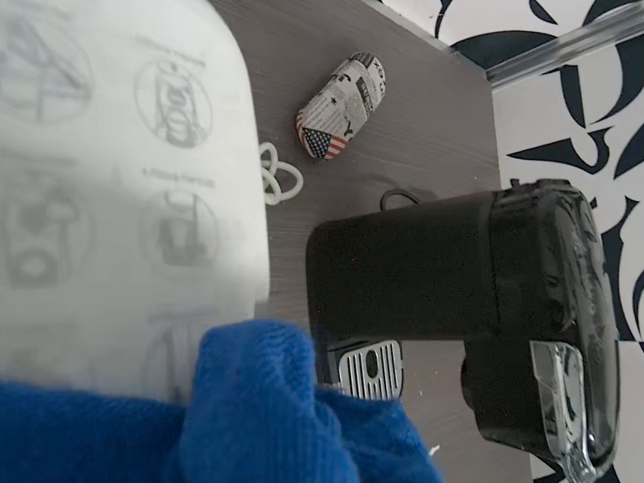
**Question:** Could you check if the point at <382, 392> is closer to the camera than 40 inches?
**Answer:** Yes

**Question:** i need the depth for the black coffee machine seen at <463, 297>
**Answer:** 13.4 inches

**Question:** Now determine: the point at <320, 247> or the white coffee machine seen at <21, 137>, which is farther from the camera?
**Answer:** The point at <320, 247>

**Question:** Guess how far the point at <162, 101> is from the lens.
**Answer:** 4.2 inches

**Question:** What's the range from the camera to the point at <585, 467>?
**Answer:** 12.2 inches

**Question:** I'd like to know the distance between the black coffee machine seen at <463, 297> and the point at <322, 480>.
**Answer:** 11.5 inches

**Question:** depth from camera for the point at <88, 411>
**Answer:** 3.2 inches

